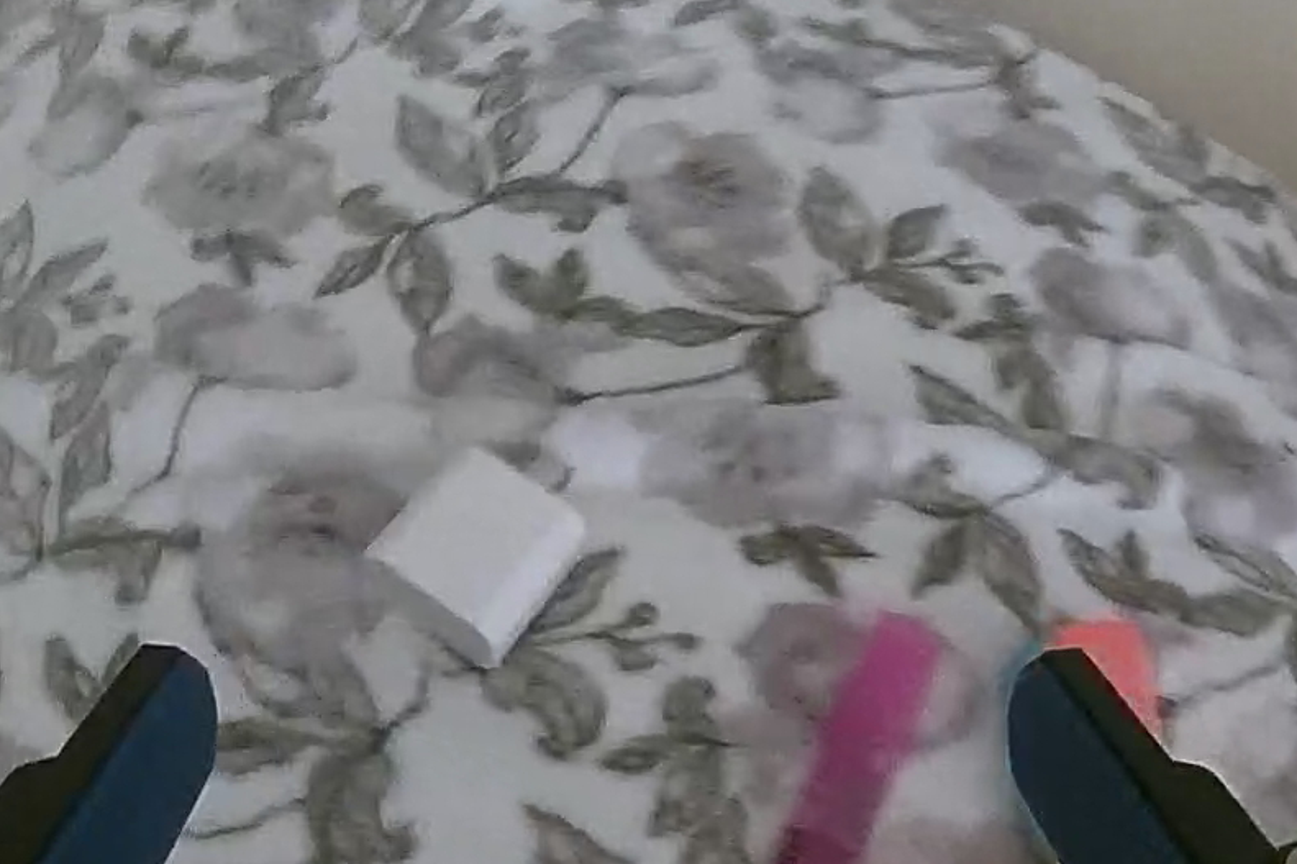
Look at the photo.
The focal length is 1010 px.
Q: Suppose the picture is rotated 270 degrees counterclockwise. Is the purple bar then in the top or bottom half?
A: bottom
Q: A point further along the ray from the white block located at column 476, row 551 past the purple bar lies on which side of the purple bar, right or left?
A: right
Q: Suppose the image is a map with north at the top. Is the purple bar north of the white block located at column 476, row 551?
A: no
